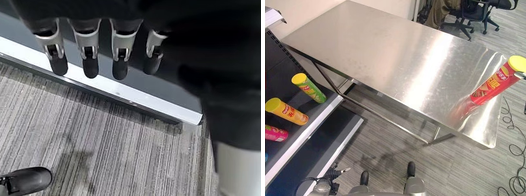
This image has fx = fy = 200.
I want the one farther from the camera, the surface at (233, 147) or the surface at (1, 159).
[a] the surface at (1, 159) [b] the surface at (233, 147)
a
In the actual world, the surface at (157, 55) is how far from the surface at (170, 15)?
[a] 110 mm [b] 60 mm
a
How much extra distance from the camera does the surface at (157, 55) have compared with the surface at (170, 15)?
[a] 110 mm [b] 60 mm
a
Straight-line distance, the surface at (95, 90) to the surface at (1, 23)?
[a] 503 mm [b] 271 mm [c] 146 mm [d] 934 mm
b
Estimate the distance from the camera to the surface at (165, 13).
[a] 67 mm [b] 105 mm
a
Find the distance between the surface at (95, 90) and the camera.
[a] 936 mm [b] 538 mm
b
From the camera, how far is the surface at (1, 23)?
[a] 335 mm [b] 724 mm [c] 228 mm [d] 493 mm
d
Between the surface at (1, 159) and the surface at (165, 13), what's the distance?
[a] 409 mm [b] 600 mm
b
